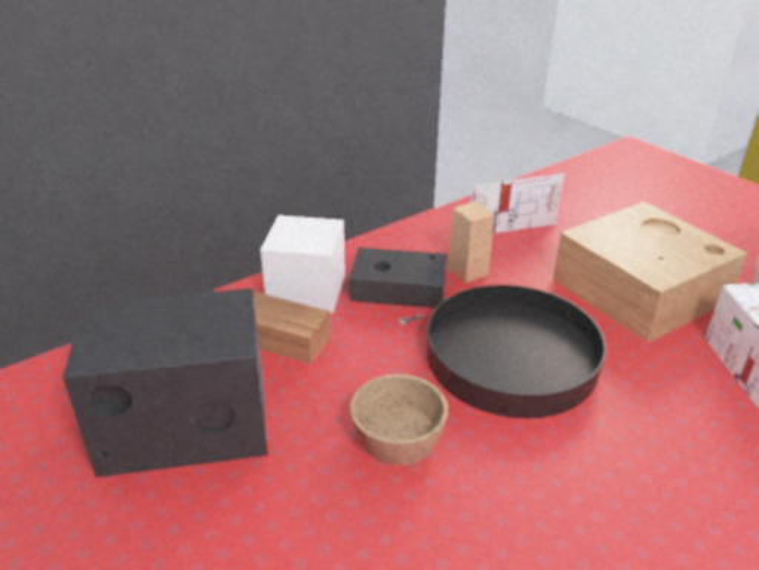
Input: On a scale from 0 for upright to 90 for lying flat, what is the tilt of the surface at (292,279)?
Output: roughly 0°
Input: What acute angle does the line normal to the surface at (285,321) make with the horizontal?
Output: roughly 90°
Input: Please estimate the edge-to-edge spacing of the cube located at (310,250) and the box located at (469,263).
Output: roughly 8.1 cm
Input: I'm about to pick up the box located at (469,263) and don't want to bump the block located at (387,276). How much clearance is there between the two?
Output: roughly 0.6 cm
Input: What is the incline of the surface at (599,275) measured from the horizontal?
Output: roughly 90°
